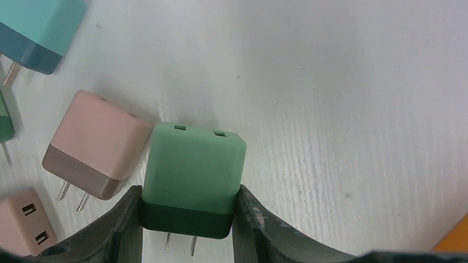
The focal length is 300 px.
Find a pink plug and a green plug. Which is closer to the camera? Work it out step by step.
Pink plug: pixel (101, 135), depth ~ 14.5 cm
Green plug: pixel (196, 153), depth ~ 12.1 cm
Compare the depths: 12.1 < 14.5
Closer to the camera: green plug
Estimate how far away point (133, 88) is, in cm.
16.8
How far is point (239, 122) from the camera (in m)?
0.166
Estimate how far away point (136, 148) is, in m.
0.152
